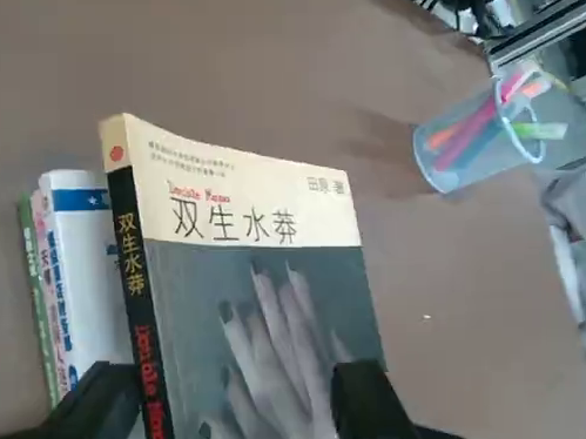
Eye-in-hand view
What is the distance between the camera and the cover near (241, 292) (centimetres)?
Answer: 19.1 centimeters
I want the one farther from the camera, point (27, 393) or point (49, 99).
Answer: point (49, 99)
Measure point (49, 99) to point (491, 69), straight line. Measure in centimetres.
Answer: 69.5 centimeters
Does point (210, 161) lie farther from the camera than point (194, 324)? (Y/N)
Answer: Y
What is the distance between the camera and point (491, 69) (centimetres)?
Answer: 74.0 centimeters
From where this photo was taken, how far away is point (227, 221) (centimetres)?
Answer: 19.7 centimeters
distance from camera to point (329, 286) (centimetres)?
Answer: 24.8 centimeters
